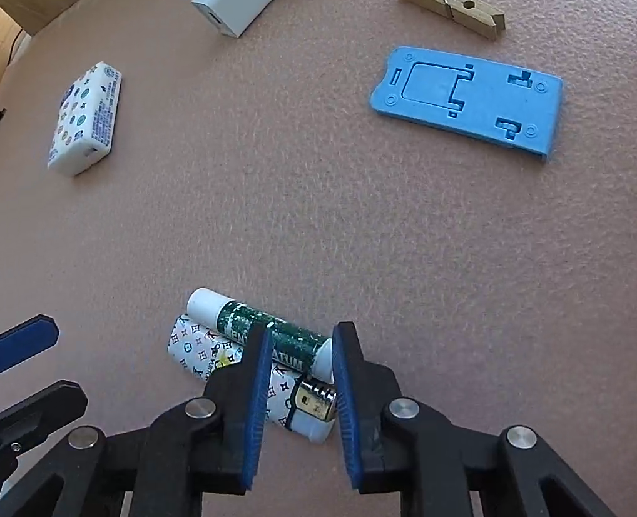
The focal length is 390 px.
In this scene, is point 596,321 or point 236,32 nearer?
point 596,321

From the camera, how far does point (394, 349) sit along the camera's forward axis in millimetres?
137

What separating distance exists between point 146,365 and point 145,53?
22.7 cm

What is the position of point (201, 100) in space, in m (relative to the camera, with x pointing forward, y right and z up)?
(0.203, -0.067, 0.091)

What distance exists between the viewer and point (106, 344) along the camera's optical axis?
19.8 centimetres

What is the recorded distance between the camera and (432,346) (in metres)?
0.132

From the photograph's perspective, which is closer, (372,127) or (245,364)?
(245,364)

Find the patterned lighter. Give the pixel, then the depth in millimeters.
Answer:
(282,394), 138 millimeters

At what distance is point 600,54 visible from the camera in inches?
4.67

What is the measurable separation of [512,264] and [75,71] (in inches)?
15.92

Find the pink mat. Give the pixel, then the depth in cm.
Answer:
[297,208], 16.4 cm

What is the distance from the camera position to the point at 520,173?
0.424ft

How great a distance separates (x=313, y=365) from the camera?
13.5 centimetres

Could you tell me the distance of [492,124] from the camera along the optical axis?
5.10 inches

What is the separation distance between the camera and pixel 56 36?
36.7 centimetres

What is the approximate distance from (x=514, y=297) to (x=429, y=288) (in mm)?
32

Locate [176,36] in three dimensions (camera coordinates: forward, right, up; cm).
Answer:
(23.2, -10.1, 16.0)

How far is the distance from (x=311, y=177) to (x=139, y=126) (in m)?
0.140

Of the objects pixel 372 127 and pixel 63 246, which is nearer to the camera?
pixel 372 127
